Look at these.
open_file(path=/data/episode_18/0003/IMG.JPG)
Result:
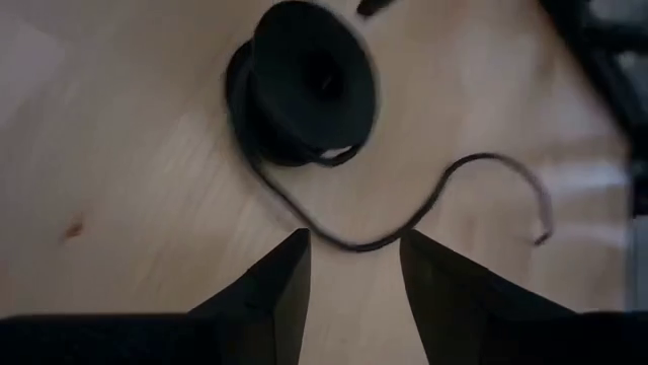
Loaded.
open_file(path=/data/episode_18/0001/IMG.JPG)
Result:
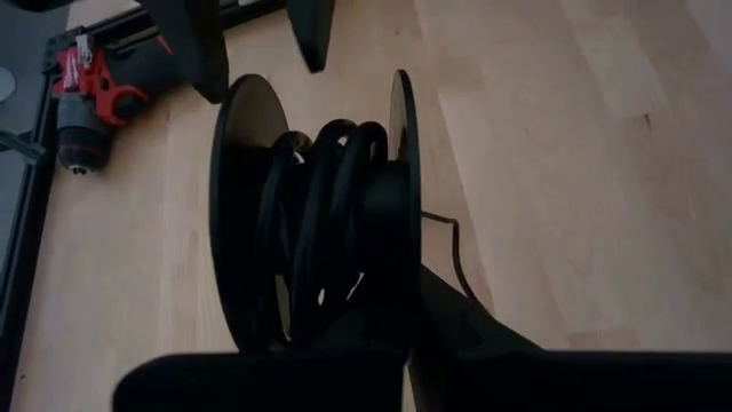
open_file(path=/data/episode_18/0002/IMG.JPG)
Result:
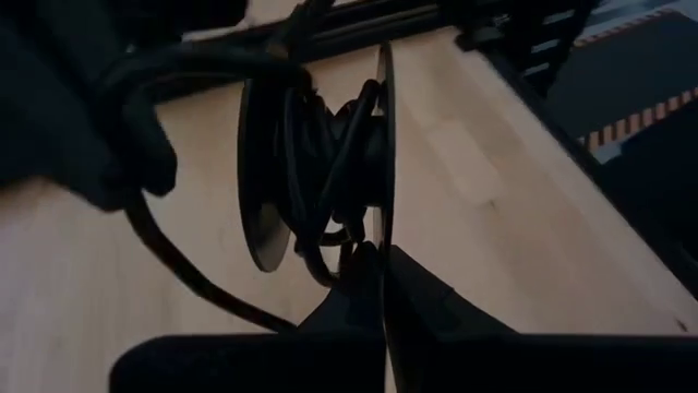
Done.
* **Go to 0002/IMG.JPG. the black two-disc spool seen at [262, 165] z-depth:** 4.3 inches
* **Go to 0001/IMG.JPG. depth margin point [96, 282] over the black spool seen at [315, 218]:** 11.2 inches
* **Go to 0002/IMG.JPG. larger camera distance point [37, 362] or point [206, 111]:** point [206, 111]
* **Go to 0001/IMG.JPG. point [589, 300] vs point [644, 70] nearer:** point [589, 300]
